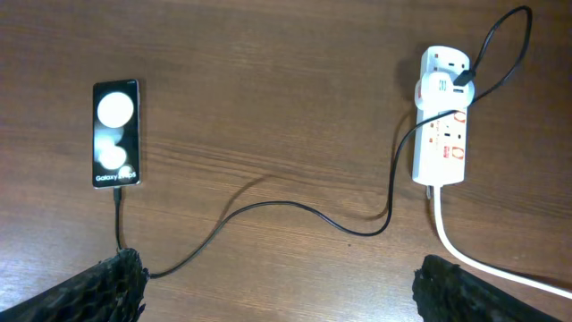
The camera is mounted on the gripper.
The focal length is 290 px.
<question>How far sideways must you move the gripper to be aligned with the phone seen at <116, 156>?</question>
<answer>In the left-right direction, the phone seen at <116, 156> is displaced from the claw by 253mm to the left.</answer>
<question>What's the distance from the claw tips to the white adapter seen at <441, 97>?</question>
<answer>The Euclidean distance from the gripper fingertips to the white adapter seen at <441, 97> is 380mm.</answer>
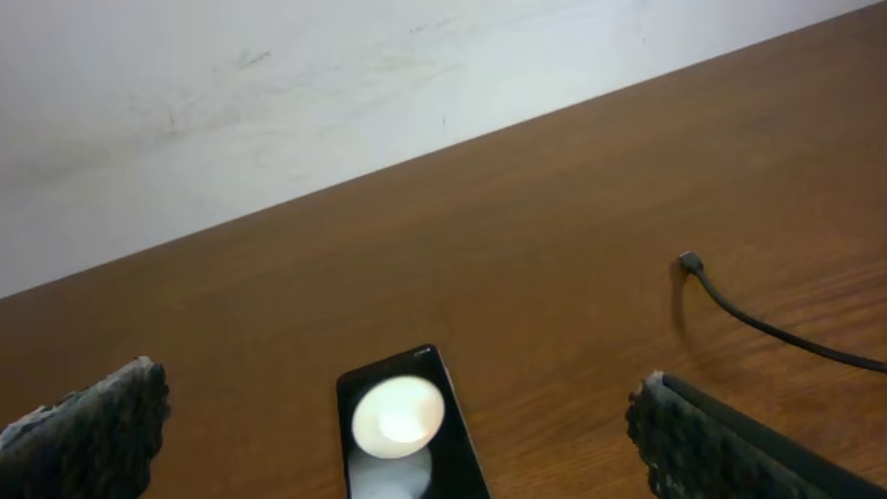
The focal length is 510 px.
<question>How far sideways must you move the gripper to be aligned with the phone seen at <438, 473>?</question>
<answer>In the left-right direction, the phone seen at <438, 473> is displaced from the claw by 15mm to the right.</answer>
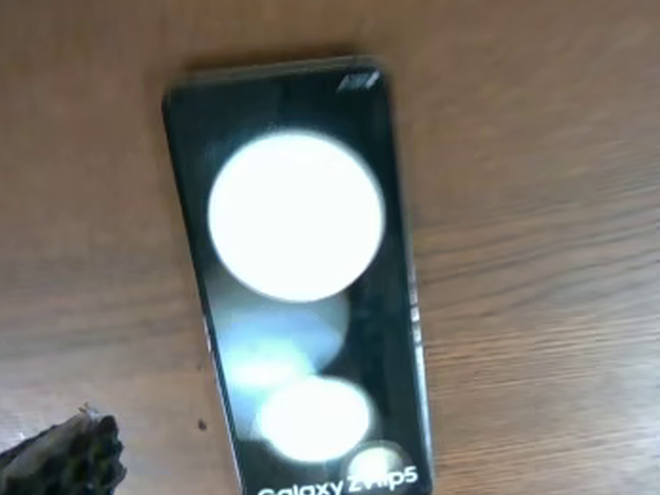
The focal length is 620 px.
<question>How far sideways must you move the gripper to be aligned with the phone seen at <275, 128>?</question>
<answer>In the left-right direction, the phone seen at <275, 128> is displaced from the claw by 45mm to the left.</answer>
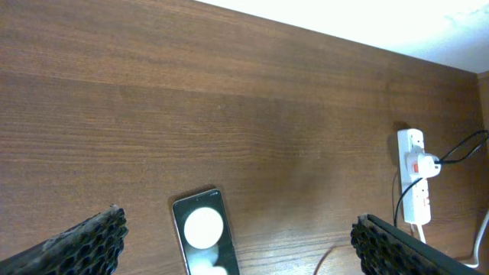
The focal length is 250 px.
<question>How far sideways must you move the gripper to be aligned with the phone seen at <199, 213>?</question>
<answer>In the left-right direction, the phone seen at <199, 213> is displaced from the claw by 63mm to the left.</answer>
